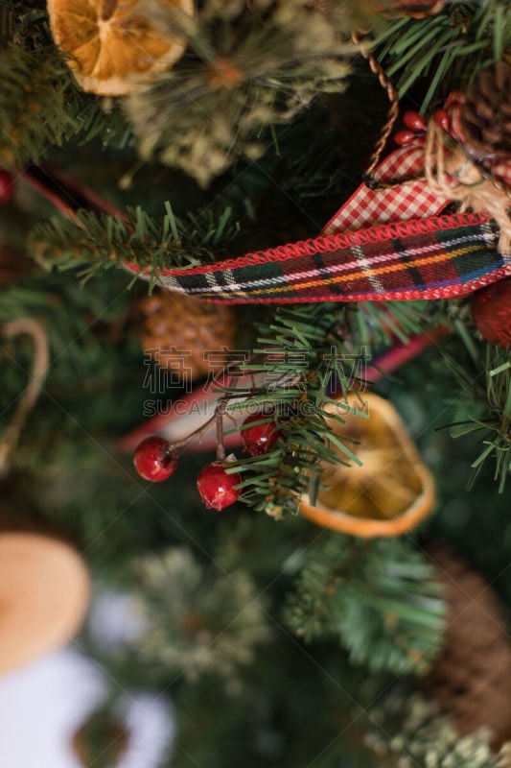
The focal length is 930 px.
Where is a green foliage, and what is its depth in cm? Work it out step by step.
Pixel: (130, 241)
Endpoints: (29, 245), (236, 233)
Apparent size = √((236 - 29)² + (245 - 233)²) = 207 px
Actual size ≈ 8.0 cm
Depth = focal length · actual size / apparent size = 930 · 8.0 / 207 = 35.9 cm
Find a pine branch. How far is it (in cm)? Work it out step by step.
Pixel: (296, 404)
Endpoints: (277, 516), (313, 304)
Apparent size = √((313 - 277)² + (516 - 304)²) = 215 px
Actual size ≈ 8.1 cm
Depth = focal length · actual size / apparent size = 930 · 8.1 / 215 = 35.0 cm
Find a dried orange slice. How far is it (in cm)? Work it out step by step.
Pixel: (377, 477)
Endpoints: (358, 535), (392, 406)
Apparent size = √((392 - 358)² + (535 - 406)²) = 133 px
Actual size ≈ 6.2 cm
Depth = focal length · actual size / apparent size = 930 · 6.2 / 133 = 43.4 cm
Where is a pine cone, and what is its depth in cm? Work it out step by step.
Pixel: (187, 333)
Endpoints: (138, 311), (232, 351)
Apparent size = √((232 - 138)² + (351 - 311)²) = 102 px
Actual size ≈ 4.7 cm
Depth = focal length · actual size / apparent size = 930 · 4.7 / 102 = 42.9 cm
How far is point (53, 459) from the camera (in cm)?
45.9
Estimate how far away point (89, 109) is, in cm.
34.7
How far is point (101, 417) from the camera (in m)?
0.47
